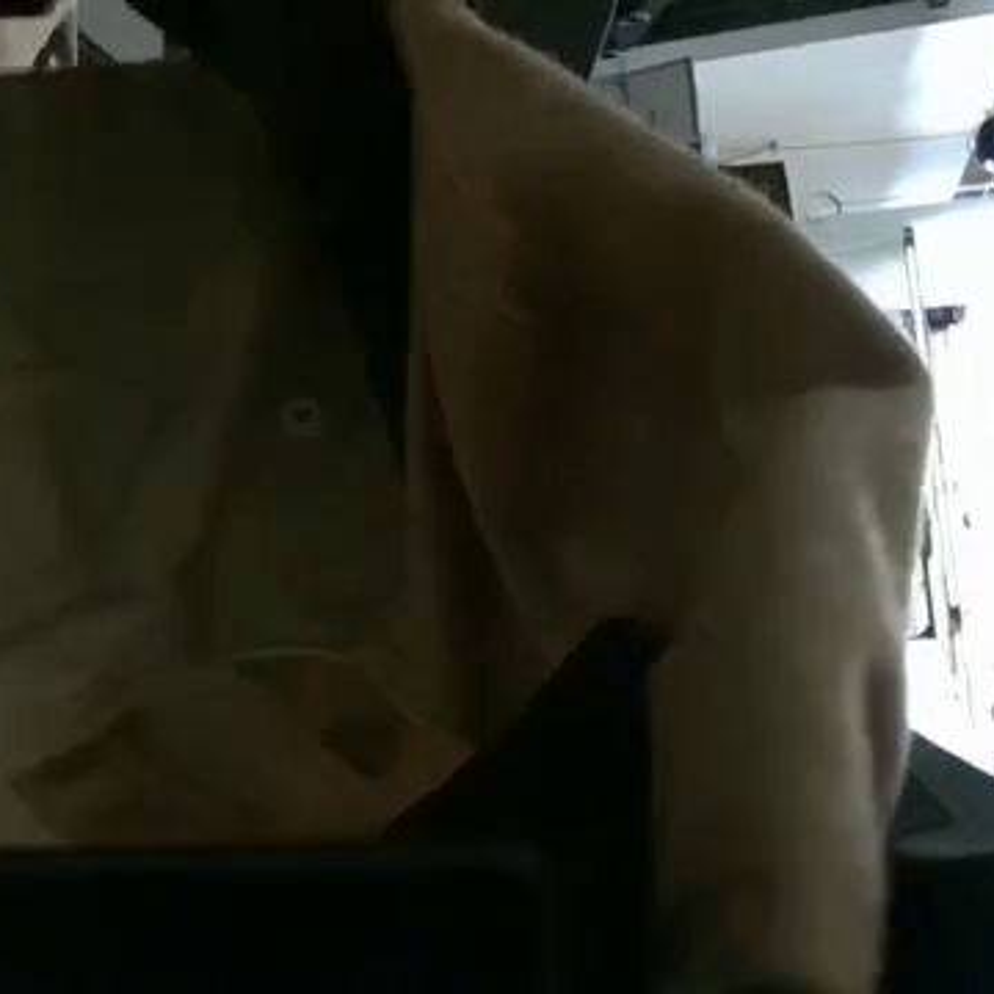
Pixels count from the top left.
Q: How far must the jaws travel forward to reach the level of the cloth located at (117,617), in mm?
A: roughly 49 mm
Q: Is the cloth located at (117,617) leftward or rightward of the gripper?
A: left
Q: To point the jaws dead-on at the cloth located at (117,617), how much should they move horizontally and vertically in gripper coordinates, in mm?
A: left 98 mm / down 21 mm
